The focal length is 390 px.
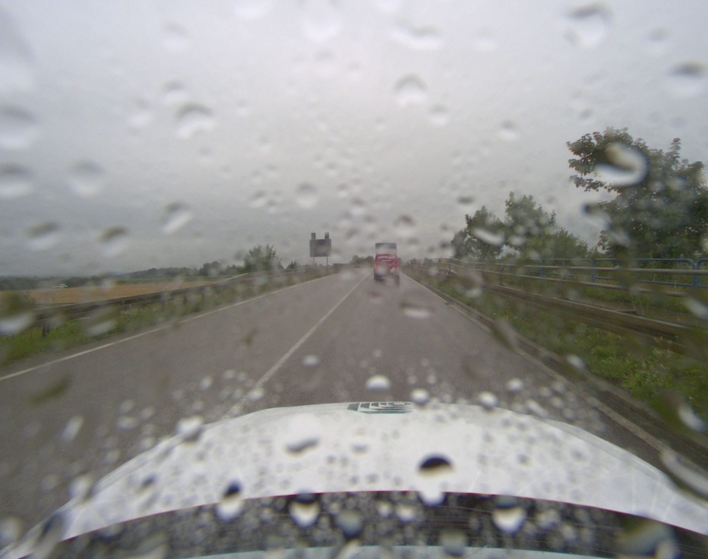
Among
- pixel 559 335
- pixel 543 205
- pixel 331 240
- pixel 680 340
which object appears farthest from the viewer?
pixel 331 240

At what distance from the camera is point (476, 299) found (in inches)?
456

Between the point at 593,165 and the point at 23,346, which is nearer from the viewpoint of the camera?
the point at 23,346

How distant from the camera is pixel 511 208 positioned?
85.9ft

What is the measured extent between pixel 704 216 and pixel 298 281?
21.0 m

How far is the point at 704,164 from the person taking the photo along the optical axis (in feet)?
39.8

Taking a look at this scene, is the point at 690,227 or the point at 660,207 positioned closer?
the point at 660,207

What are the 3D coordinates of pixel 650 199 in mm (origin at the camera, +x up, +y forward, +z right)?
(2934, 13770, 11046)

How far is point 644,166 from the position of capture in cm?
1283

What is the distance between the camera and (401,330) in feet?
27.1

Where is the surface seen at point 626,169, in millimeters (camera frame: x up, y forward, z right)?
(3811, 13038, 9638)

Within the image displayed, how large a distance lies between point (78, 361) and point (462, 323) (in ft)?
23.7

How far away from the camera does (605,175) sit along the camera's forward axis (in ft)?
44.6

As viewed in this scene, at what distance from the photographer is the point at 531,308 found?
9.14m

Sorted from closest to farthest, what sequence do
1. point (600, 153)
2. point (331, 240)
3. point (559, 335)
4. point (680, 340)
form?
point (680, 340) → point (559, 335) → point (600, 153) → point (331, 240)

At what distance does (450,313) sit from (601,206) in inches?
403

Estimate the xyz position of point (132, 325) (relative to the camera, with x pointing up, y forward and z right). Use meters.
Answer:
(-1.02, 9.31, -5.08)

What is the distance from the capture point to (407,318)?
9.81 metres

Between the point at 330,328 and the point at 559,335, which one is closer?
the point at 559,335

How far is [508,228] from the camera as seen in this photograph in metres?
26.3

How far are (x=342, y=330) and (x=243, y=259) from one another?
29880 mm

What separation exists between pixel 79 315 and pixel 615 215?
16.8 metres

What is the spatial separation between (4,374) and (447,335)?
271 inches
